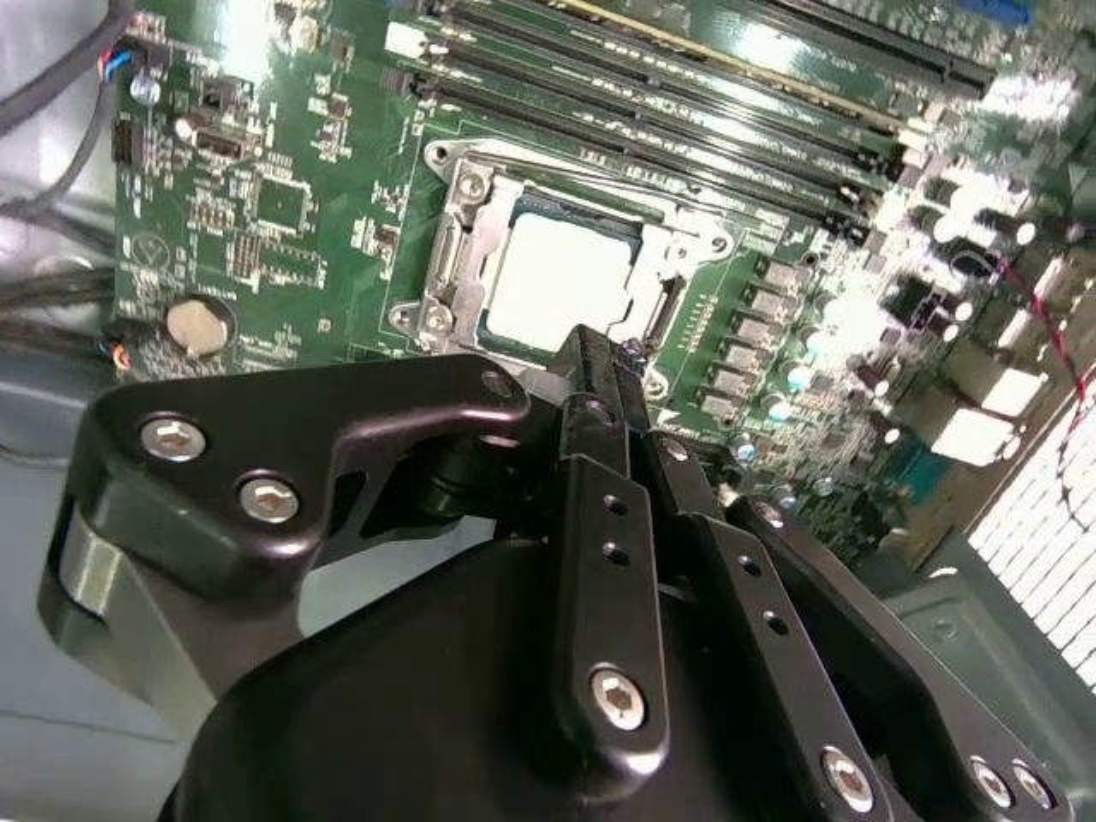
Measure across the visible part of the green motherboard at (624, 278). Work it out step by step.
Actual size ~ 30.5 cm
Edges: (119, 278), (1045, 278)
Apparent size = 1045 - 119 = 926 px
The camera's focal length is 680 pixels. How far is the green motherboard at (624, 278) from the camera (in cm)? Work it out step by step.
Distance from the camera = focal length * actual size / apparent size = 680 * 30.5 / 926 = 22.4 cm
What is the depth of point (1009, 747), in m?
0.084
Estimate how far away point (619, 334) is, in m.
0.232
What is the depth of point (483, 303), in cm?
22.5
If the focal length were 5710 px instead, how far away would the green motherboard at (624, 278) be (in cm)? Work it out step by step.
Distance from the camera = focal length * actual size / apparent size = 5710 * 30.5 / 926 = 188.1 cm
